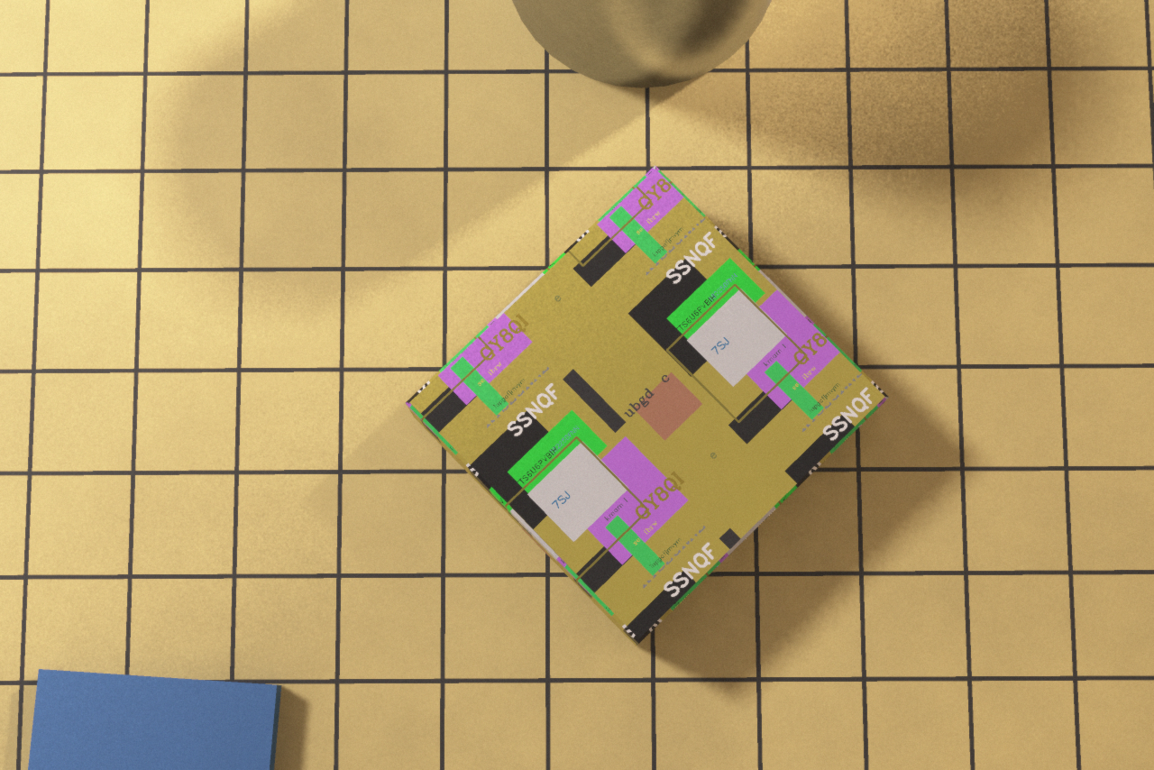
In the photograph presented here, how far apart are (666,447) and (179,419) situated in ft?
0.417

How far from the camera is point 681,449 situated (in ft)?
1.591

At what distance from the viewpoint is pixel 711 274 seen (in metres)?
0.492

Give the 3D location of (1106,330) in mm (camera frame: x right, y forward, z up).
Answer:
(137, 516, 14)

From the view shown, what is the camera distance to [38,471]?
0.512 metres

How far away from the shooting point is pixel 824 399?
19.16 inches

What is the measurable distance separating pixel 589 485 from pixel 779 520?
2.19 inches

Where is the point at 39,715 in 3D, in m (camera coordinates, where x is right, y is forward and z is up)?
(-0.133, 0.495, -0.082)

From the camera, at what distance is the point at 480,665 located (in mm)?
504

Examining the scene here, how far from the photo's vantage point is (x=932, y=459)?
0.511 meters

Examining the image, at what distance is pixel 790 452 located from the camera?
0.485 m

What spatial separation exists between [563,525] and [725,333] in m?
0.061

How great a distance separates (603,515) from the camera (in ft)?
1.583

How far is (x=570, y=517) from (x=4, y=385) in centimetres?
15.3

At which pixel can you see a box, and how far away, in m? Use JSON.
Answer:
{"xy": [645, 404], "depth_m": 0.487}

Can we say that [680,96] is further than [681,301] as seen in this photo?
Yes
